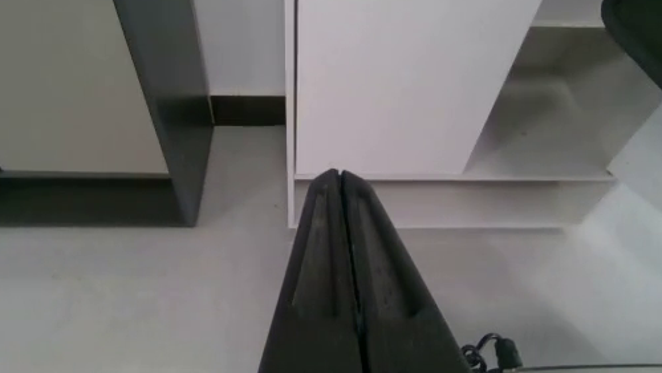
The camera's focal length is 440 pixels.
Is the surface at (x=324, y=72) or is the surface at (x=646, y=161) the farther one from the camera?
The surface at (x=646, y=161).
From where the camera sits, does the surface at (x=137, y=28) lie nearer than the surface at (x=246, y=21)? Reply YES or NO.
YES.
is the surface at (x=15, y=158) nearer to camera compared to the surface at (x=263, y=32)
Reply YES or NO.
YES.
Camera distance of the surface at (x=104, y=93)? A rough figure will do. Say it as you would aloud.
Forty-four centimetres.
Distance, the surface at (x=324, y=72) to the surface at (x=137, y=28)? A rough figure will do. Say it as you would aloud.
Eighteen centimetres.
